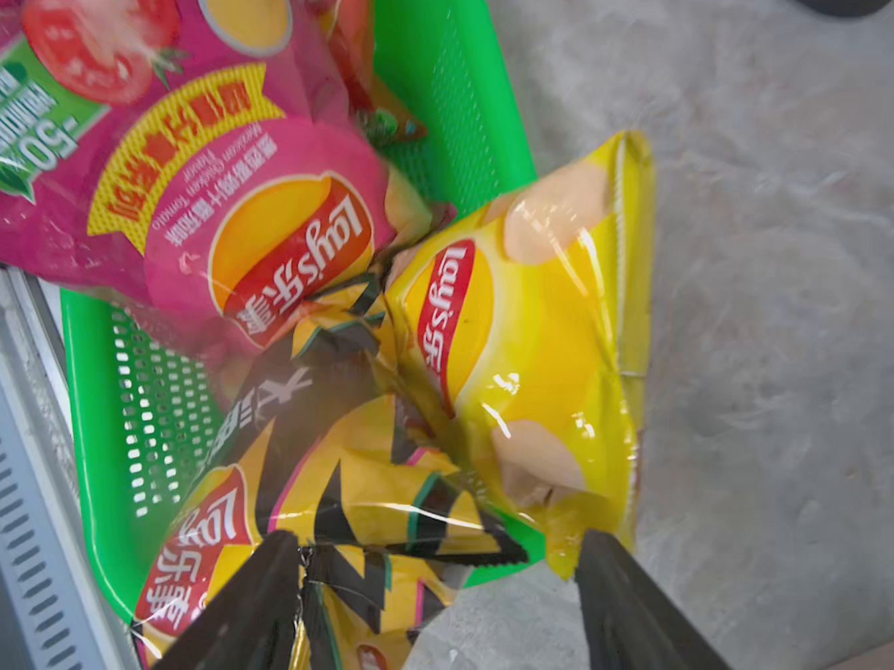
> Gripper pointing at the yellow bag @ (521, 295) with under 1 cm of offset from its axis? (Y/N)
N
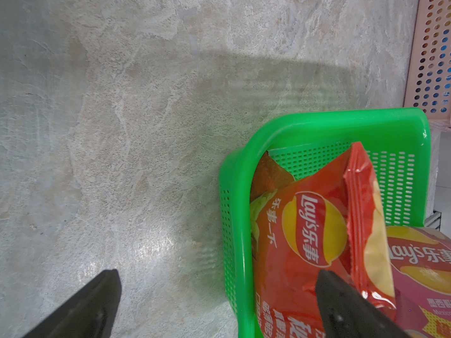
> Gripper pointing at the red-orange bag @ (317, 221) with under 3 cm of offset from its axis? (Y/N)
N
